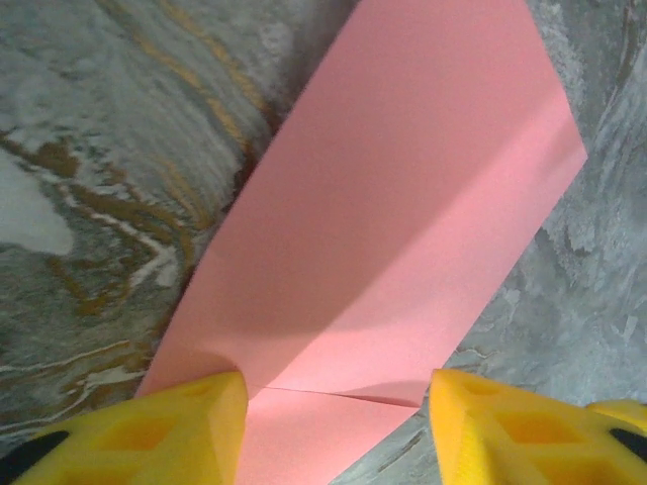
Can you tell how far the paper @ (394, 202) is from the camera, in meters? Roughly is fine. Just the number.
0.10
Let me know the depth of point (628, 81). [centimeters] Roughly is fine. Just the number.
16
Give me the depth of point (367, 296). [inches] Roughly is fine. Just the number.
4
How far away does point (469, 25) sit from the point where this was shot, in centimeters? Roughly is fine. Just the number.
9
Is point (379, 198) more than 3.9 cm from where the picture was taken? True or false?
True
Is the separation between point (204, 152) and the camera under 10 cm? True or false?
True
